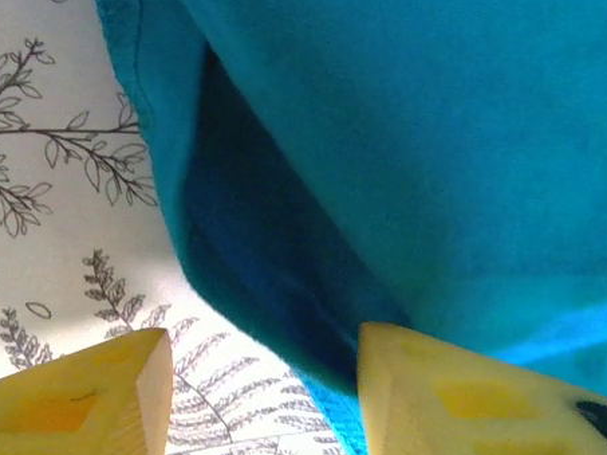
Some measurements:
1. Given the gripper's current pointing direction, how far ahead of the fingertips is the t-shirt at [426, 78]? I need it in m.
0.024 m
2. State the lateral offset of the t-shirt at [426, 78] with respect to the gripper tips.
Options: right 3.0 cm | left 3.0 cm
right 3.0 cm
